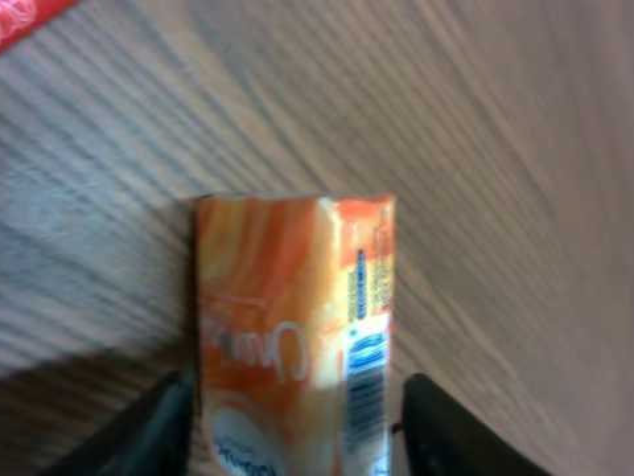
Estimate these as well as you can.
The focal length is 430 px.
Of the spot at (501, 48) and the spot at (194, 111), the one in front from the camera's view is the spot at (194, 111).
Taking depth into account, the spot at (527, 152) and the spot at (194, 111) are 9.2 inches apart.
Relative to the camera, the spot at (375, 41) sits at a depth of 6.7 inches.
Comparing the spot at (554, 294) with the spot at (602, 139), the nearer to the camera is the spot at (554, 294).
